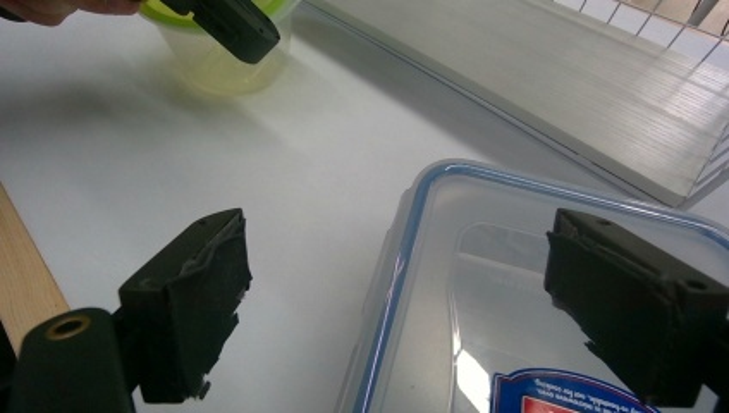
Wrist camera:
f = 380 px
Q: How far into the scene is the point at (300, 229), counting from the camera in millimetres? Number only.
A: 212
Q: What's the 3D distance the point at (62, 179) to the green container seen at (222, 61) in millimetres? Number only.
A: 140
